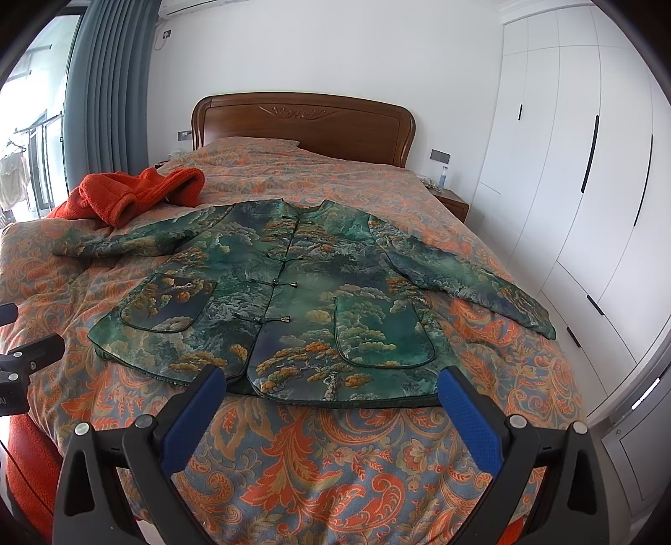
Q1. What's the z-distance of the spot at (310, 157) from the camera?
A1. 161 centimeters

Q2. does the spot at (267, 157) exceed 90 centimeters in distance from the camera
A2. yes

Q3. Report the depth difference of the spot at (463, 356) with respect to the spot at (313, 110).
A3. -133 centimeters

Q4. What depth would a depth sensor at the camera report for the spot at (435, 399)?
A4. 29 centimeters

